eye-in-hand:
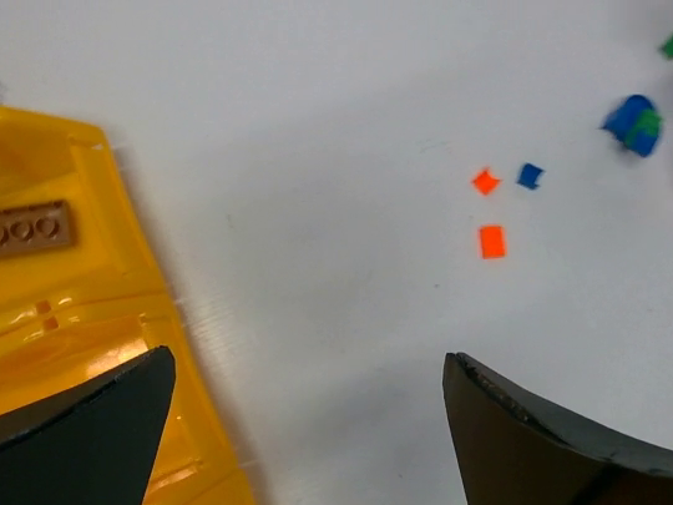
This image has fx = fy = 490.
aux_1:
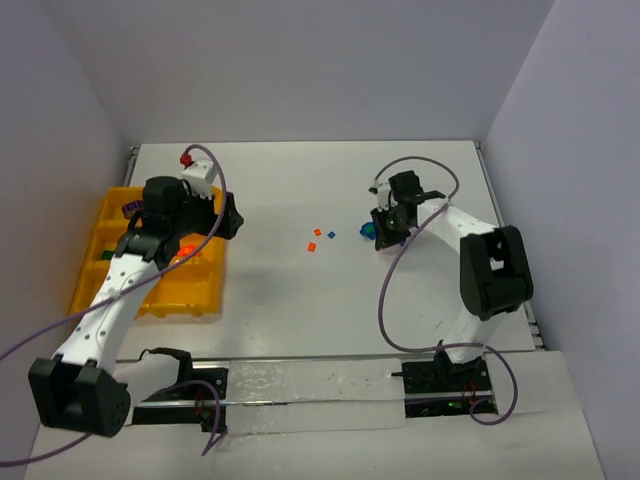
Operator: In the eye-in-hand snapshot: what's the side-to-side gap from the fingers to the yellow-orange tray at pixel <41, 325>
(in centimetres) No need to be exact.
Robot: 14 cm to the left
